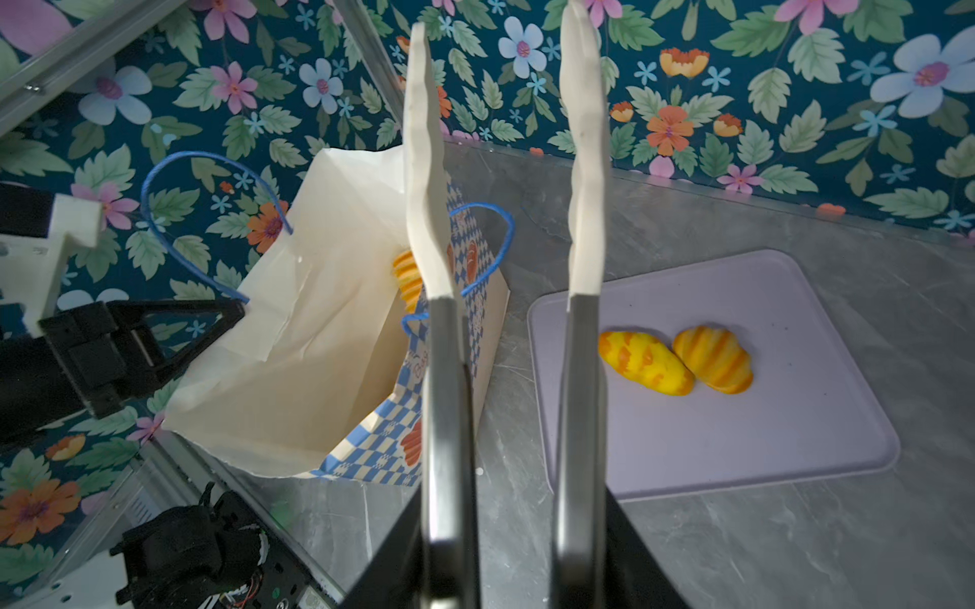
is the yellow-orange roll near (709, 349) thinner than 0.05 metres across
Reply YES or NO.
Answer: NO
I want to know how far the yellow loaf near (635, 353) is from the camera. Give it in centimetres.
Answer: 43.4 centimetres
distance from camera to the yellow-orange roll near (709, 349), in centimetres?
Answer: 41.0 centimetres
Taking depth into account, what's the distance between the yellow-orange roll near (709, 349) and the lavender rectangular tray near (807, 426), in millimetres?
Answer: 132 millimetres
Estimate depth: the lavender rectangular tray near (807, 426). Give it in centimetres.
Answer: 39.2 centimetres
